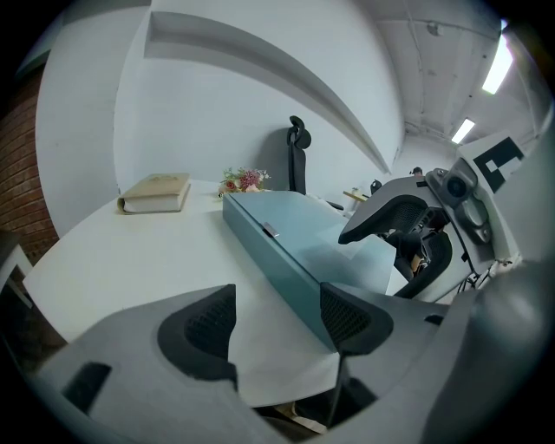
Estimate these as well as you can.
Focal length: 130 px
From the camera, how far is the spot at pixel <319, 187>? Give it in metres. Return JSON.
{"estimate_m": 1.437}

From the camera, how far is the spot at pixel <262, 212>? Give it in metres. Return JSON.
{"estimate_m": 0.232}

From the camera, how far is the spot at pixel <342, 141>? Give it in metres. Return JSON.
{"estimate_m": 1.277}

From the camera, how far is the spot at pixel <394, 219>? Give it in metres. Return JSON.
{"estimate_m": 0.118}

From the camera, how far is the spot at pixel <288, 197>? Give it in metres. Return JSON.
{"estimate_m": 0.349}

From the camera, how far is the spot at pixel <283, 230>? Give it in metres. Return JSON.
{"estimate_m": 0.194}

